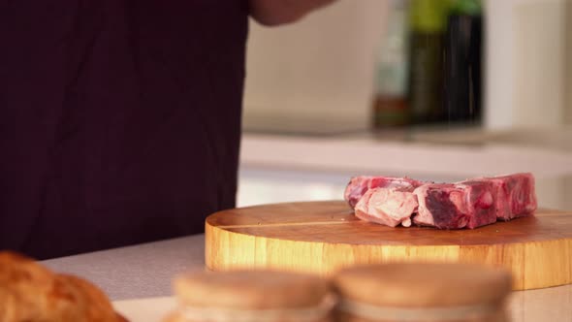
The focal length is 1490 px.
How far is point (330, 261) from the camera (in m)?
1.27
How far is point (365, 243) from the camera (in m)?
1.27
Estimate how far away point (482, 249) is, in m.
1.27
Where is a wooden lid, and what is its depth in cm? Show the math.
Location: (423, 284)
Endpoints: (335, 284), (510, 284)
Size in pixels = 510 − 335 = 175 px
True size ≈ 10.0 cm
Distance from the camera = focal length × true size / size in pixels = 1490 × 10.0 / 175 = 85.1 cm
